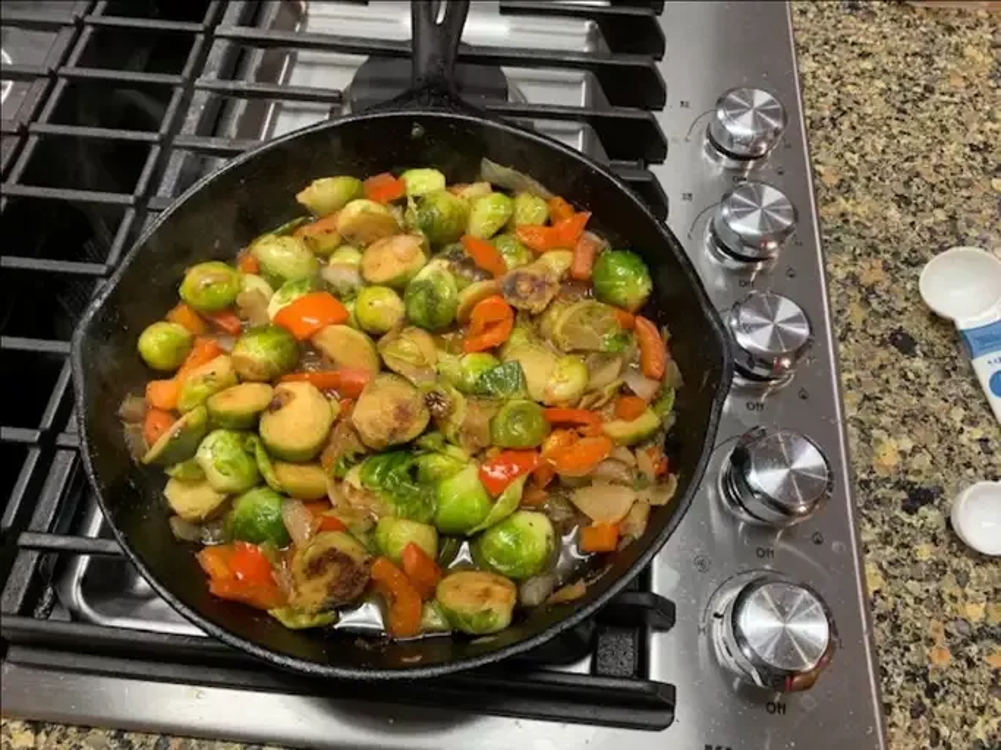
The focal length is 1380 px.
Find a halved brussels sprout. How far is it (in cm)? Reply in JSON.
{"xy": [516, 545], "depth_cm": 63.4}
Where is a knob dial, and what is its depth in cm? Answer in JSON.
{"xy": [773, 632], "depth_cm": 58.3}
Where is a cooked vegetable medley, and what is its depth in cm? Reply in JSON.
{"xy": [411, 403], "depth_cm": 65.4}
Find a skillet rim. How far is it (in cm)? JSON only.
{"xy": [493, 654], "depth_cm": 56.5}
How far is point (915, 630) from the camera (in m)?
0.622
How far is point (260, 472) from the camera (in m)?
0.663
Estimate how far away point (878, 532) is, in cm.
64.5
